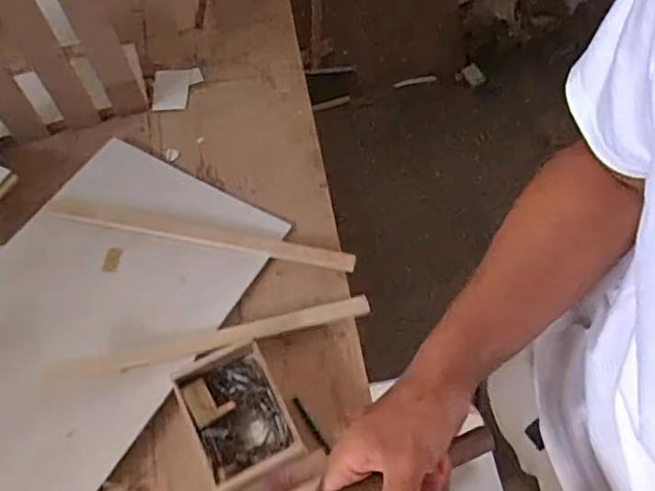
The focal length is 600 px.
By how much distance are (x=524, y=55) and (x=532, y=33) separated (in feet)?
0.209

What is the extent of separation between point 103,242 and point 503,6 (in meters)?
1.392

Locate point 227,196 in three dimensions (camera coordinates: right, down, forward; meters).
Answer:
(-0.139, -0.069, 0.830)

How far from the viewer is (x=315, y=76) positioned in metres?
1.677

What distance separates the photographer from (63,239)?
780mm

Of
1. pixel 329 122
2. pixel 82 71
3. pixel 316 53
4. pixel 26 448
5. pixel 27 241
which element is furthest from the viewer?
pixel 329 122

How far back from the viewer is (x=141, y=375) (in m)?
0.686

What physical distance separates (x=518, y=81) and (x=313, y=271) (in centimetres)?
124.3

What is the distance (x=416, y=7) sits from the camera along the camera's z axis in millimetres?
1701

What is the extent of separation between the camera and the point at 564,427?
499 mm

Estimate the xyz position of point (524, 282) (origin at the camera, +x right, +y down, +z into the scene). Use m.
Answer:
(0.149, 0.028, 0.450)

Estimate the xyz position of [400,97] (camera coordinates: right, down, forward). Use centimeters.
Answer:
(22.7, -46.2, 185.0)

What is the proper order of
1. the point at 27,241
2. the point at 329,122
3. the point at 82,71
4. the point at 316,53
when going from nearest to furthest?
the point at 27,241 < the point at 82,71 < the point at 316,53 < the point at 329,122

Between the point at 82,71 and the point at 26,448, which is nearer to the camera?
the point at 26,448

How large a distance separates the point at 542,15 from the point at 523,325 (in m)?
1.525

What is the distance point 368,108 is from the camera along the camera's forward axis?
6.016ft

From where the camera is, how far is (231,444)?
25.50 inches

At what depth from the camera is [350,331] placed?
736 mm

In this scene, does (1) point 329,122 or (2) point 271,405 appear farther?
(1) point 329,122

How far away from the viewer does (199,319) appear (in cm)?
72.7

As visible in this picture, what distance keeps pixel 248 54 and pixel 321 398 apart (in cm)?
57.1

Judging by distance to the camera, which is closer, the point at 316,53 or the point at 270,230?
the point at 270,230

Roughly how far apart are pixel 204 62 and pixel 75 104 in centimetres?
20.6
